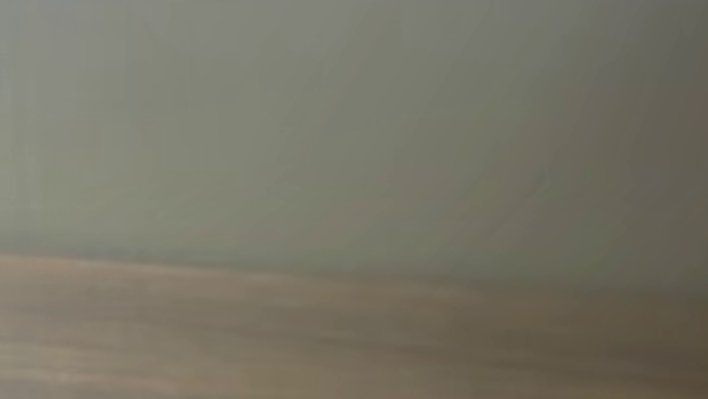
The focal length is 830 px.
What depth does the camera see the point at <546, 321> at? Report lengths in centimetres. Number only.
58.6
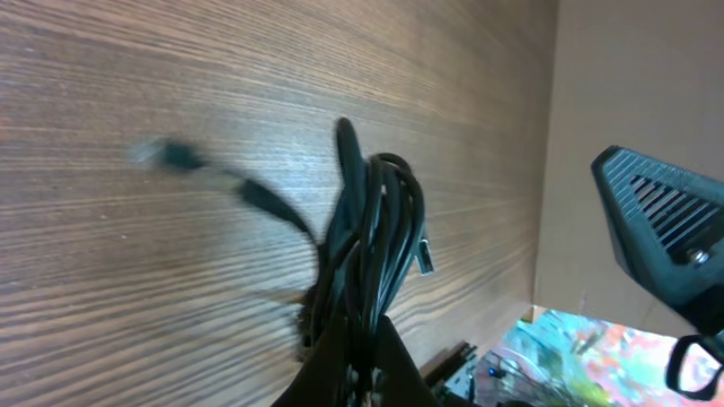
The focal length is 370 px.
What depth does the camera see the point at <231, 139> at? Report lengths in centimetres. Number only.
24.2
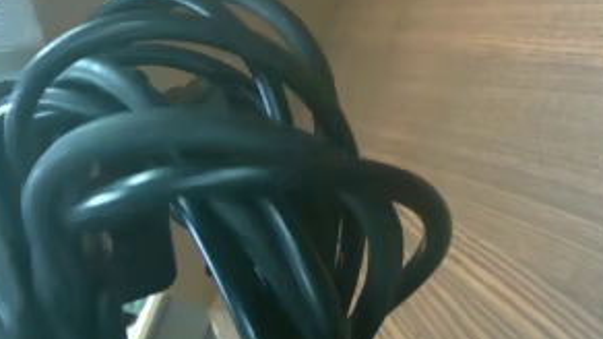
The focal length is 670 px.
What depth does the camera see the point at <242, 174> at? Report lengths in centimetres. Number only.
8.1
